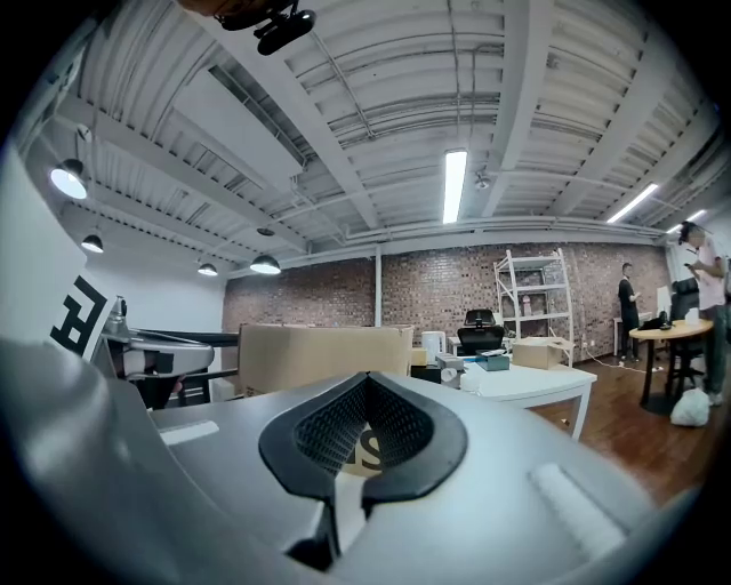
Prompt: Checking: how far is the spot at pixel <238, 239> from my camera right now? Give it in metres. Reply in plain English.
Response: 3.69m from the camera.

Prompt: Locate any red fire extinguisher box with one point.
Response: I can't see the red fire extinguisher box here.

